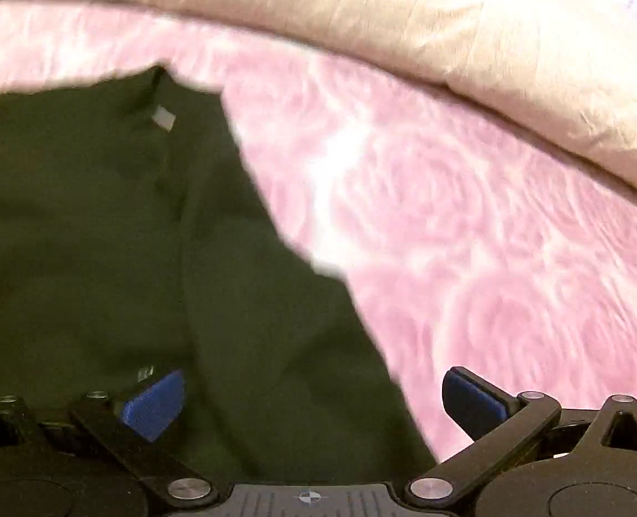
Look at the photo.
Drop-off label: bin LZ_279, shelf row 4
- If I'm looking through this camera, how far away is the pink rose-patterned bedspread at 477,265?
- 27cm
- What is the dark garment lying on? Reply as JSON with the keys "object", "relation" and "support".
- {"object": "dark garment", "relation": "on", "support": "pink rose-patterned fabric"}
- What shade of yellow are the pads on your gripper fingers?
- They're blue, not yellow.
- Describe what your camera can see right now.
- A dark garment is spread out on pink fabric with a rose pattern, with one sleeve reaching down towards the gripper. A cream-coloured padded piece of bedding runs along the top, and the two gripper fingers with blue pads show at the bottom.
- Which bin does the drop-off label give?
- The label gives bin LZ_279.
